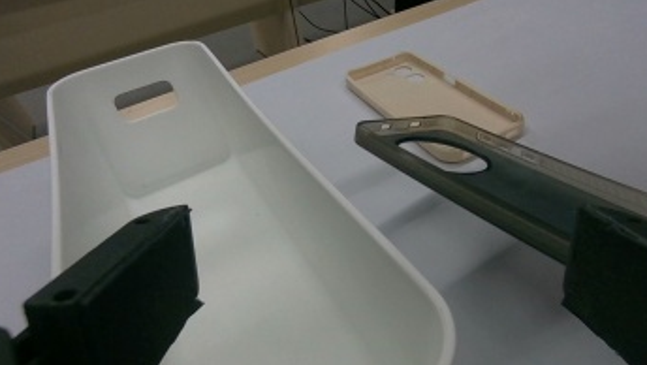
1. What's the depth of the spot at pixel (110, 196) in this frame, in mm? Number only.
285
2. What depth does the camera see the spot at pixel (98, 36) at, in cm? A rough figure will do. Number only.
149
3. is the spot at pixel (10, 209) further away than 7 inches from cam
Yes.
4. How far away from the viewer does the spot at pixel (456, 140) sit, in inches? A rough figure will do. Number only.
9
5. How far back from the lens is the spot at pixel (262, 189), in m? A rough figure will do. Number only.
0.28
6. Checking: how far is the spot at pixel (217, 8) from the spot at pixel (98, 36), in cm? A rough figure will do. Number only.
43
